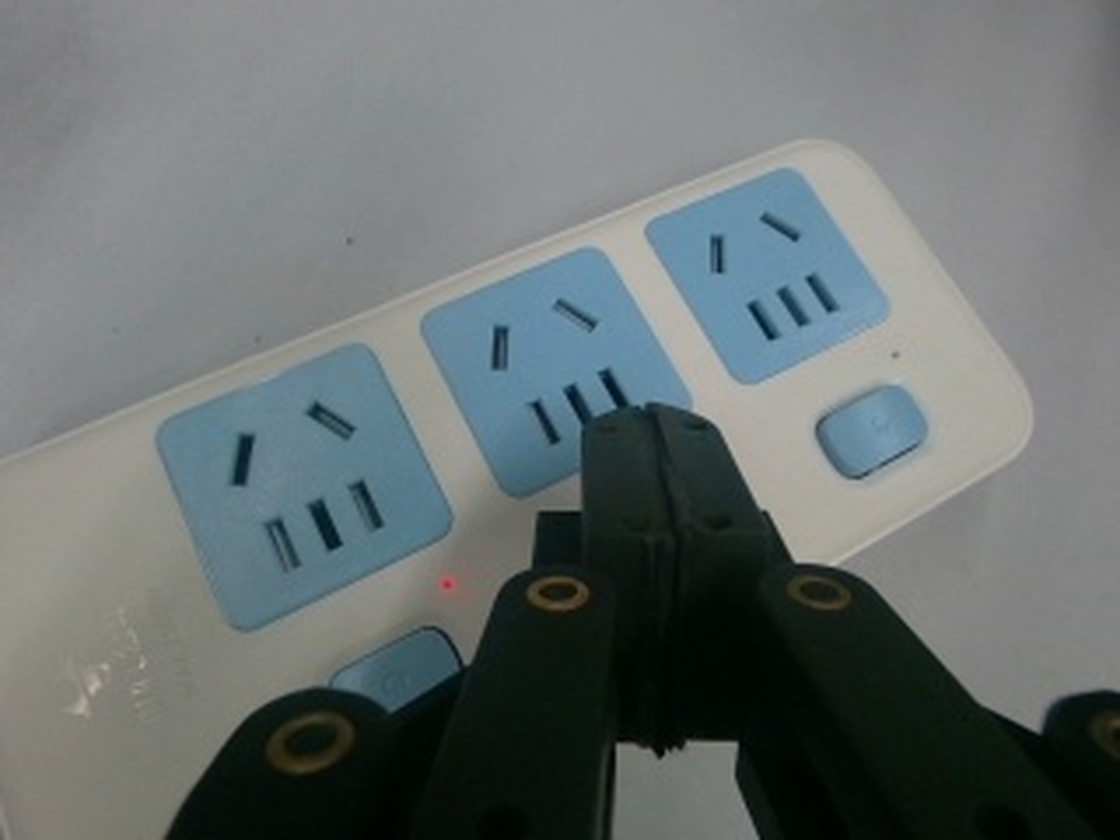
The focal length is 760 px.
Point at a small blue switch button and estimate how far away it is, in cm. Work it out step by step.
Position in the image: (873, 432)
Edge pixels: (855, 397), (888, 462)
Span in the image = √((888 − 855)² + (462 − 397)²) = 73 px
Actual span ≈ 1.2 cm
Depth = focal length × actual span ÷ span in the image = 760 × 1.2 ÷ 73 = 12.5 cm
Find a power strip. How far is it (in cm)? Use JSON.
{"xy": [477, 456], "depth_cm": 11.6}
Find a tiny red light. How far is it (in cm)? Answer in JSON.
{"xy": [449, 582], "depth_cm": 11.0}
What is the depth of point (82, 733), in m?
0.099
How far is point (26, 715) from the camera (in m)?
0.099
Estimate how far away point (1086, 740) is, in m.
0.054
